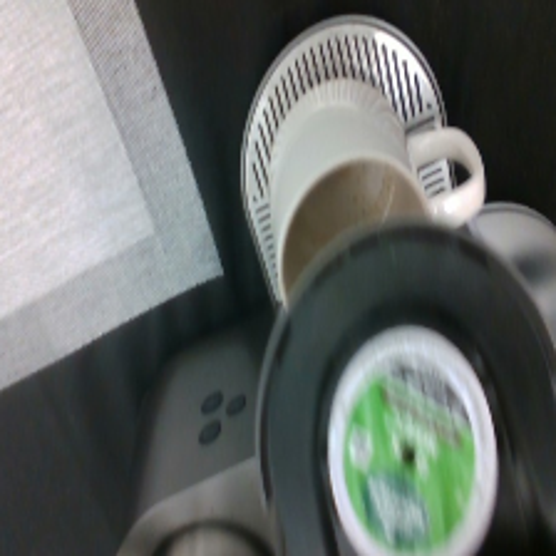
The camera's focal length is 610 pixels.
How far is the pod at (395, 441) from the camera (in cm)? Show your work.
Actual size: about 4.9 cm
Edge pixels: (328, 441), (495, 441)
Size in the image = 495 - 328 = 167 px
Depth = focal length * actual size / size in the image = 610 * 4.9 / 167 = 17.9 cm
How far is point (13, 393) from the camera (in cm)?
52.3
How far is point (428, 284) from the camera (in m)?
0.21
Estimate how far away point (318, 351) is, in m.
0.21
